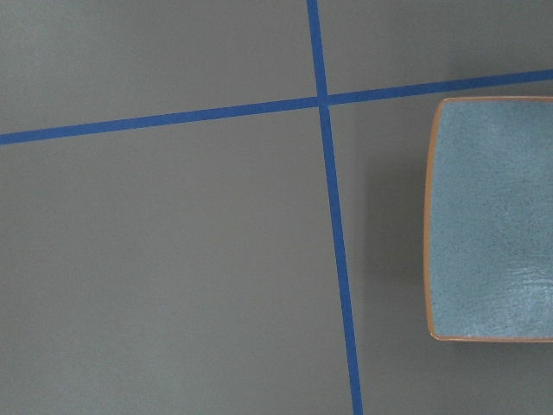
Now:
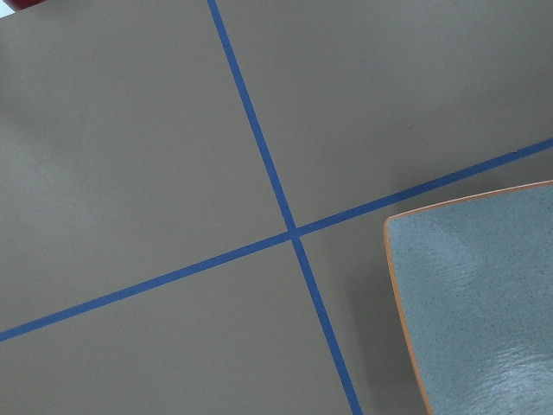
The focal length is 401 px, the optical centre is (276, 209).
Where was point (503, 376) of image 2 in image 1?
[506, 293]
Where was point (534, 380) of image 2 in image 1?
[536, 303]
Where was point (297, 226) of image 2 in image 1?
[329, 93]
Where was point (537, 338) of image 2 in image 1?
[551, 263]
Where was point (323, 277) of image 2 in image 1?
[343, 156]
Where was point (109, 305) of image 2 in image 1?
[97, 134]
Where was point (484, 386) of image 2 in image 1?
[486, 298]
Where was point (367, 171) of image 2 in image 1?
[424, 48]
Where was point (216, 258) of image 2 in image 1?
[229, 109]
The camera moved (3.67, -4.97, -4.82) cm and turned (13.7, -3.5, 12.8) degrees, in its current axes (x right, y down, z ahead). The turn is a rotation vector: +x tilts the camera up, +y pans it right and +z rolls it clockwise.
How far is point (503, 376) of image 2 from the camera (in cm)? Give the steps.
Match in image 1: (506, 293)
Lens distortion: small
Without the rotation = (506, 293) rotated by (-13.7, 3.5, -12.8) degrees = (583, 341)
Disparity in x = 583 - 503 = 80 px
Pixels from centre = 583 - 276 = 307 px
Depth = (focal length * move right - pixels from centre * move ahead) / disparity = (401 * 3.67 - 307 * (-4.82)) / 80 = (1471.67 - (-1479.74)) / 80 = 2951.41 / 80 = 36.9 cm
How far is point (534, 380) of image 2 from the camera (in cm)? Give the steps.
Match in image 1: (536, 303)
Lens distortion: small
Without the rotation = (536, 303) rotated by (-13.7, 3.5, -12.8) degrees = (621, 345)
Disparity in x = 621 - 534 = 87 px
Pixels from centre = 621 - 276 = 345 px
Depth = (focal length * move right - pixels from centre * move ahead) / disparity = (401 * 3.67 - 345 * (-4.82)) / 87 = (1471.67 - (-1662.9)) / 87 = 3134.57 / 87 = 36.0 cm
